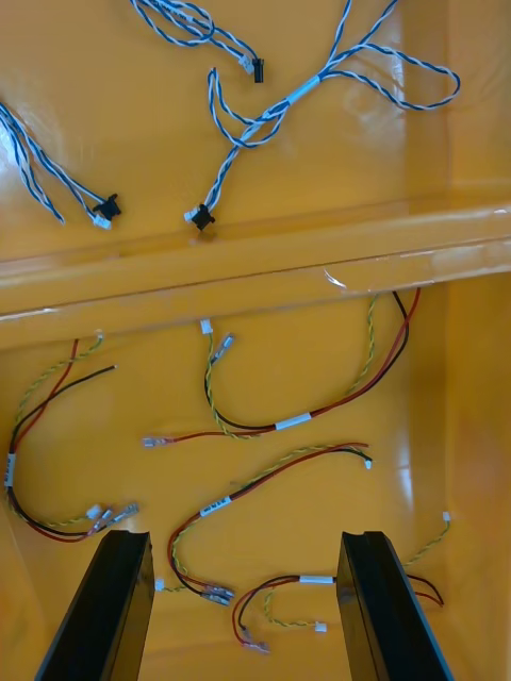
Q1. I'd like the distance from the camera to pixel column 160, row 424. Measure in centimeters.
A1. 26.4

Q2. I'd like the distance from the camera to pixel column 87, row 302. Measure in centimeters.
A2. 17.8

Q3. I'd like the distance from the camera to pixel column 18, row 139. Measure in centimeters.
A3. 21.1

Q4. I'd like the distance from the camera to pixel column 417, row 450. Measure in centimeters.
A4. 28.3

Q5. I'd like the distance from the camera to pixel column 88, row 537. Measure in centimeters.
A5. 28.5

